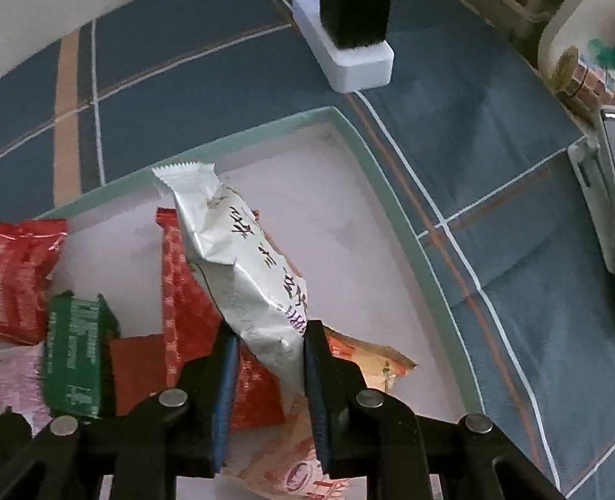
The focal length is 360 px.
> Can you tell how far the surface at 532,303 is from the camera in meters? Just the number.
0.197
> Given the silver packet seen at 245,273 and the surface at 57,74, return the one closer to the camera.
silver packet seen at 245,273
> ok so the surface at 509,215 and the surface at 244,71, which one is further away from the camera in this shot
surface at 244,71
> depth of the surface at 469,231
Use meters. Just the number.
0.213
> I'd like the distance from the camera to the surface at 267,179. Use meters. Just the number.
0.226
